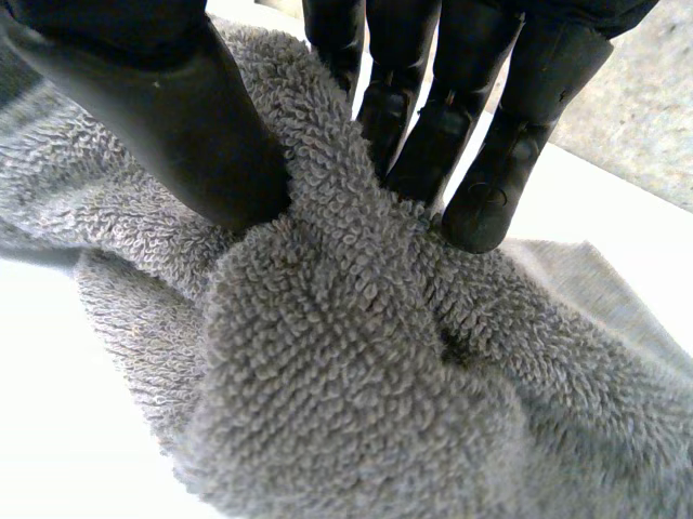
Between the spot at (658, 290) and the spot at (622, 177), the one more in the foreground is the spot at (658, 290).
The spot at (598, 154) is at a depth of 51 cm.
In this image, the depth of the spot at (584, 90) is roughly 50 cm.
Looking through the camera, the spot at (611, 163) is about 51 cm away.
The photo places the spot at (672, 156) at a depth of 47 cm.
